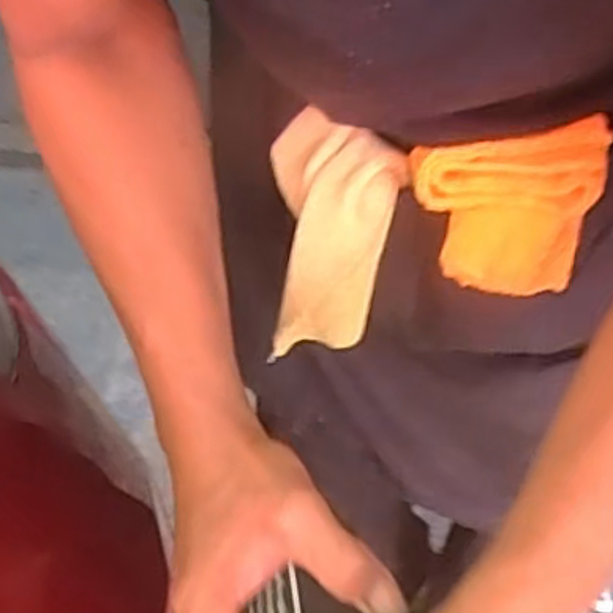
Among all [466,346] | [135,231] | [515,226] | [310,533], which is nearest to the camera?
[310,533]

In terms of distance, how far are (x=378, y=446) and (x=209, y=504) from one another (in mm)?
336

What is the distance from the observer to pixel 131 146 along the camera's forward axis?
0.443 meters

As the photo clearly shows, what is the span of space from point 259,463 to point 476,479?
348 mm

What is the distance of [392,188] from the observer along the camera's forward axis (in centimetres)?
53.9

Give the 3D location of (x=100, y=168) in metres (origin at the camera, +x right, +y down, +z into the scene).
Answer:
(-0.100, -0.066, 0.437)

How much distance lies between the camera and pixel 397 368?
65.2 centimetres

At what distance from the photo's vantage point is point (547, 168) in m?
0.476

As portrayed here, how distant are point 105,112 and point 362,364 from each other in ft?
0.958

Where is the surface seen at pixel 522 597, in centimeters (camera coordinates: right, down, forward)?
(7.7, 10.3, 30.4)

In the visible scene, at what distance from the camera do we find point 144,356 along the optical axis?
0.434 m

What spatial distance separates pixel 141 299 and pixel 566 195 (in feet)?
0.763

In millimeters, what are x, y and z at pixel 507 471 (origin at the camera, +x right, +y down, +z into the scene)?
(158, 129, 679)

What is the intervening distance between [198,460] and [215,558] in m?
0.051

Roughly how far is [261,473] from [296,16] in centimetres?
19.1

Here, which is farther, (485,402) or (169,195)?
(485,402)

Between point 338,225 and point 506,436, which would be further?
point 506,436

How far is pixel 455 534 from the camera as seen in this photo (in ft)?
3.171

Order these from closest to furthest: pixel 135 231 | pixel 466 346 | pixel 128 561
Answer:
1. pixel 135 231
2. pixel 128 561
3. pixel 466 346

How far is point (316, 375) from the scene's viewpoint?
0.692 meters

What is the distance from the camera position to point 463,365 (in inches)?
24.76

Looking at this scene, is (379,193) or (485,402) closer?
(379,193)

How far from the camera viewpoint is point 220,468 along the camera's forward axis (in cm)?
39.5
